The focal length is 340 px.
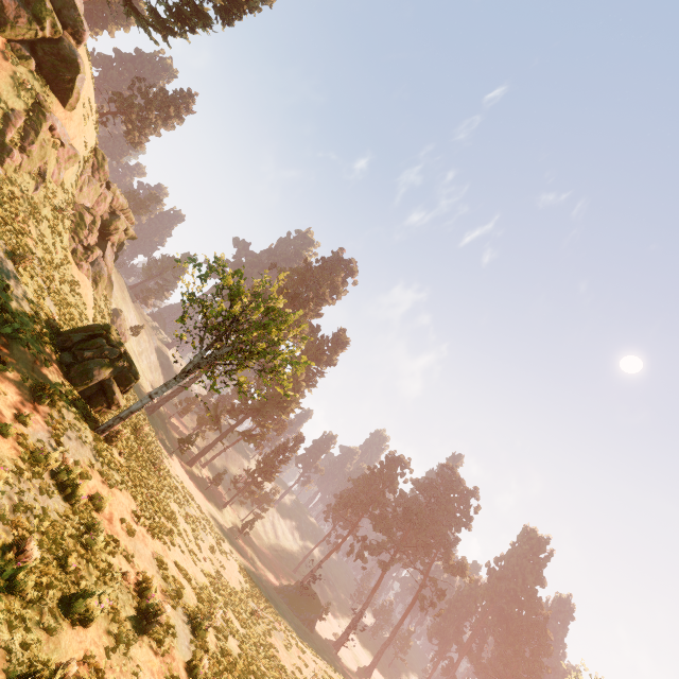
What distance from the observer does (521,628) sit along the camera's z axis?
2430 inches

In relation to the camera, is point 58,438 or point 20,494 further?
point 58,438

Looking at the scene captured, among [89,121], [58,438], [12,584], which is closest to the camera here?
[12,584]

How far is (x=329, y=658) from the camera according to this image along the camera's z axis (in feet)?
132

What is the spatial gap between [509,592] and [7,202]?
9168 cm

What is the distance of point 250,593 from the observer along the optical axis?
87.7ft

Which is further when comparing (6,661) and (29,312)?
(29,312)

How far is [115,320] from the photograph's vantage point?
147 feet

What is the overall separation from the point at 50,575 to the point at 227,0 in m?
37.4

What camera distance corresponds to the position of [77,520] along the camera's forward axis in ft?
27.8

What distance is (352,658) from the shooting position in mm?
56281

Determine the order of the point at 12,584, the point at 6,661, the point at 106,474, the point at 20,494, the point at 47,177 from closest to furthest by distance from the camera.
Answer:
the point at 6,661
the point at 12,584
the point at 20,494
the point at 106,474
the point at 47,177

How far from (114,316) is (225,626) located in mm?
42071

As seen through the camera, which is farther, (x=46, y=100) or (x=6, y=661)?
(x=46, y=100)

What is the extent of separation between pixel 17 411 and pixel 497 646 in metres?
89.0

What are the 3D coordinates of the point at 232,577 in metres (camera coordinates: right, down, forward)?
(-8.12, 18.13, 25.84)

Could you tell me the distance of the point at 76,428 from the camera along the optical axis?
11719 millimetres

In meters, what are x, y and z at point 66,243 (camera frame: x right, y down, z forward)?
(-17.70, -6.22, 22.00)

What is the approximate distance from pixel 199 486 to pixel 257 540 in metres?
26.7

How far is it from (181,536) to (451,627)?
2845 inches

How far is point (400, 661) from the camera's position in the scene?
78.2 meters

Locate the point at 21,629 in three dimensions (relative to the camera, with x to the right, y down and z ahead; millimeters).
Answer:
(-4815, 4397, 5145)

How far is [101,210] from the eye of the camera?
2600 cm
